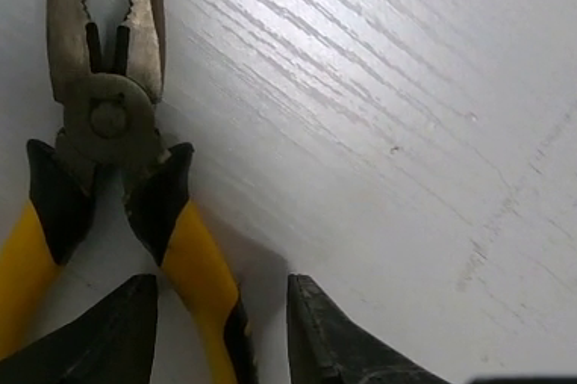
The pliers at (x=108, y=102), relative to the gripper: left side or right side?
Left.
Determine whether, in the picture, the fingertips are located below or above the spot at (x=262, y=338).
Above.
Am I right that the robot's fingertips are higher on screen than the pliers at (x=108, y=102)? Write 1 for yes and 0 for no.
0.
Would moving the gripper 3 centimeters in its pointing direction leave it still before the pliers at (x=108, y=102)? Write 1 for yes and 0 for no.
0
